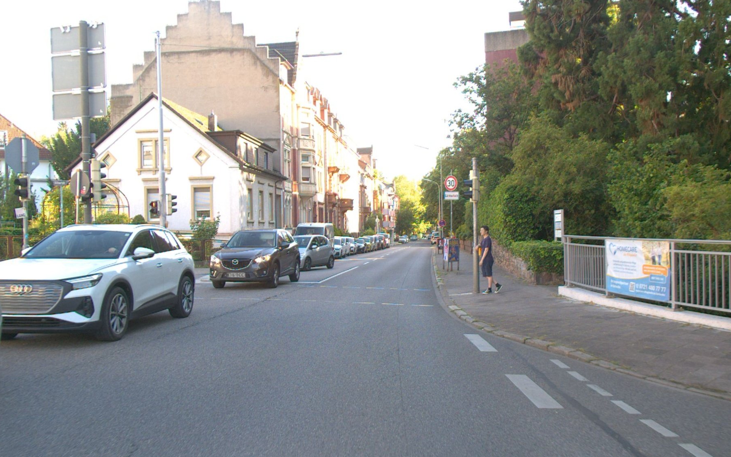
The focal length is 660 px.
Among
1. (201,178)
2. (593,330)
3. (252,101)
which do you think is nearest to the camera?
(593,330)

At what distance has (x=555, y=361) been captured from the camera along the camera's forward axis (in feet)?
27.3

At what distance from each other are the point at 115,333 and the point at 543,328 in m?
6.54

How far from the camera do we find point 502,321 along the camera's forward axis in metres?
11.6

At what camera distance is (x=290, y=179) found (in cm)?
5653

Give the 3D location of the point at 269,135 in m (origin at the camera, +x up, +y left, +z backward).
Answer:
(7.15, 7.74, -53.07)

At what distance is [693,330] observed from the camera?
980cm

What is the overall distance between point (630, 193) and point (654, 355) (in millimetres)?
9556

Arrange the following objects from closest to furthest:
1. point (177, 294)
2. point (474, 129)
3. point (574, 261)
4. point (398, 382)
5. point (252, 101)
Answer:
point (398, 382) < point (177, 294) < point (574, 261) < point (474, 129) < point (252, 101)

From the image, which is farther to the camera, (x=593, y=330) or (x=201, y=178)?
(x=201, y=178)

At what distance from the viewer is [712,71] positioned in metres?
23.9

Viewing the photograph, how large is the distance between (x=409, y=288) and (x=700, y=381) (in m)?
12.2

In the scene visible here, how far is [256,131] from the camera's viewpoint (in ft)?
174

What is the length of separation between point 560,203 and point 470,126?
43.9ft

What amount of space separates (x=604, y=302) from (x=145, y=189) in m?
34.8

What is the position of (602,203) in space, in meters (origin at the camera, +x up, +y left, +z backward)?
(0.79, -7.86, -21.71)

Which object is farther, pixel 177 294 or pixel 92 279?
pixel 177 294

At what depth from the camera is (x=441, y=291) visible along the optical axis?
18.6 meters

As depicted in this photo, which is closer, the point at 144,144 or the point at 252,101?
the point at 144,144

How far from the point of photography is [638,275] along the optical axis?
1217 centimetres

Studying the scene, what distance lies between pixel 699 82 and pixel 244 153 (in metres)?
27.9

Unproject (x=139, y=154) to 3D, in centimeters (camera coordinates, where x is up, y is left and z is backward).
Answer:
(450, 1437, -4216)

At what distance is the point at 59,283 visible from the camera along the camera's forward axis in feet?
28.5
